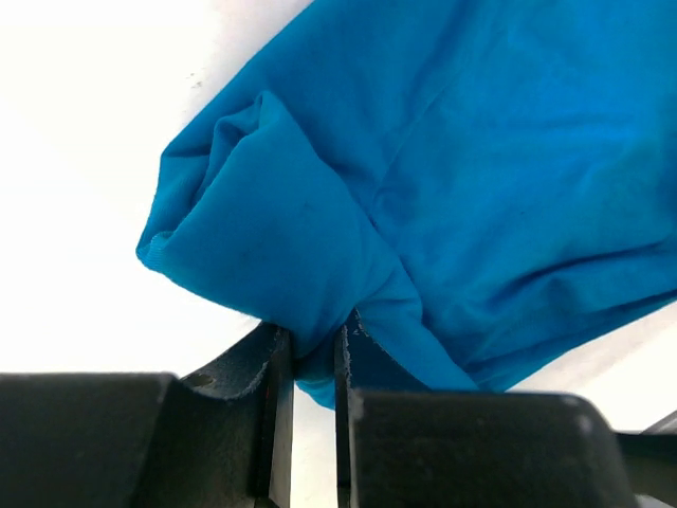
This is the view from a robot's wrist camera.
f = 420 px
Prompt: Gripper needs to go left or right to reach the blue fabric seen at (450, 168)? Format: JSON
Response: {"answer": "right"}

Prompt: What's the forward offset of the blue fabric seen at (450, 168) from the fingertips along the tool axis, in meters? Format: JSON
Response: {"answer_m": 0.047}

